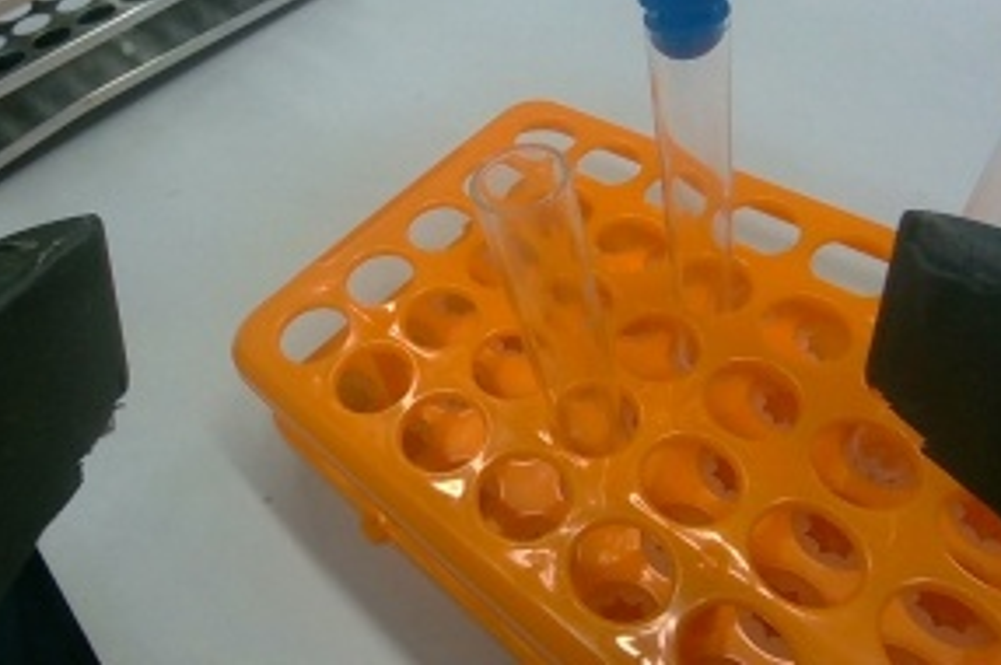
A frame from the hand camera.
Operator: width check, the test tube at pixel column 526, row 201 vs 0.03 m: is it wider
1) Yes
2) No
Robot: 2) No
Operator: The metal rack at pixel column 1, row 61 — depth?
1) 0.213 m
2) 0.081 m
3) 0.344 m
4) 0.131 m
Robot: 3) 0.344 m
